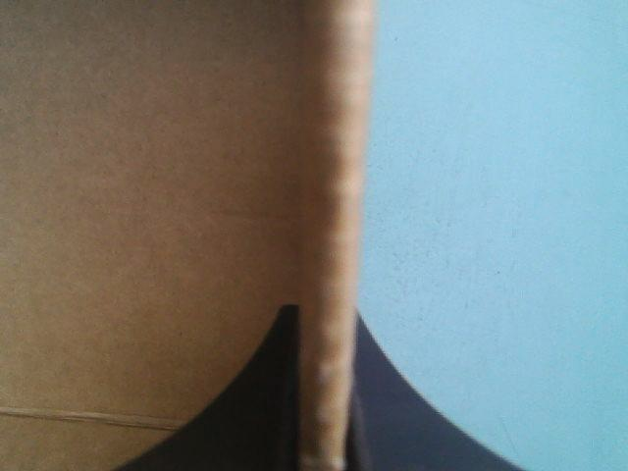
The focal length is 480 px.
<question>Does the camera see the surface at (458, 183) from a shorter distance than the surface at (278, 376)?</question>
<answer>No</answer>
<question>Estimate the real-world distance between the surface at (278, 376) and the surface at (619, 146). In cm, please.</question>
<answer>Somewhere around 51.1 centimetres.</answer>
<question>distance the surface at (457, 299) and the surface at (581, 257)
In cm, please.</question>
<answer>approx 12.5 centimetres</answer>
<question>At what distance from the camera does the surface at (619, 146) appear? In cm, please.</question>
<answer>Close to 48.2 centimetres.</answer>
